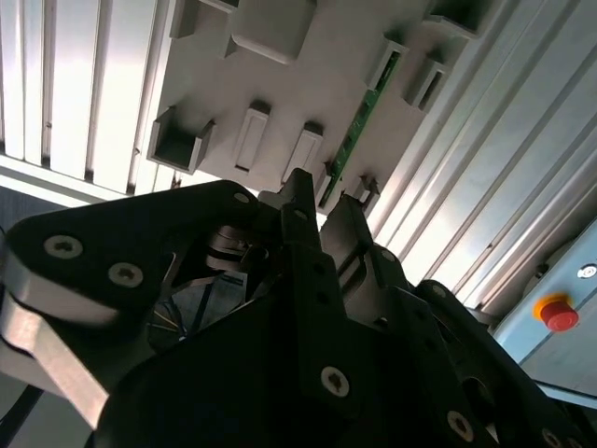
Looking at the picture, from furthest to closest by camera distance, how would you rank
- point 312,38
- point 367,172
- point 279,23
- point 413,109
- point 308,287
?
point 367,172, point 413,109, point 312,38, point 279,23, point 308,287

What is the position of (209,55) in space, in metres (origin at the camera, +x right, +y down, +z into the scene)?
(-0.067, -0.127, 0.281)

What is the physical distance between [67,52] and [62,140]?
0.078 metres

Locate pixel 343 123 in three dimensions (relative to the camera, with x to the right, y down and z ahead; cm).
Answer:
(3.9, -8.1, 30.7)

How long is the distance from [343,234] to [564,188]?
30.7 cm

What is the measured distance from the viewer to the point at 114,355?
0.223ft

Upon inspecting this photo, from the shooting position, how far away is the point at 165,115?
0.287m

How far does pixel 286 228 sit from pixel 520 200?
320mm

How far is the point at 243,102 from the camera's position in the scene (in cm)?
30.0

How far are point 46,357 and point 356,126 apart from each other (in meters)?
0.263

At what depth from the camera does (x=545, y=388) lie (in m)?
0.437

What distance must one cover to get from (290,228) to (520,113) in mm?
285

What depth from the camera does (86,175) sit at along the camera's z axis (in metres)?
0.351

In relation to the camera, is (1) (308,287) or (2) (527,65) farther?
(2) (527,65)

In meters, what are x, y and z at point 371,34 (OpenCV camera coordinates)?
(0.055, -0.138, 0.272)

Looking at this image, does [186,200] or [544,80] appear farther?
[544,80]

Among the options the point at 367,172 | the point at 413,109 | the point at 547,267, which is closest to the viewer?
the point at 413,109

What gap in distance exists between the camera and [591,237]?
0.325 m

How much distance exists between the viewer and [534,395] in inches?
3.62

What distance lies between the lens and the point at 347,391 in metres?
0.065

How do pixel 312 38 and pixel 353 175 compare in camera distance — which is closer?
pixel 312 38

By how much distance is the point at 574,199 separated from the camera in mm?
345
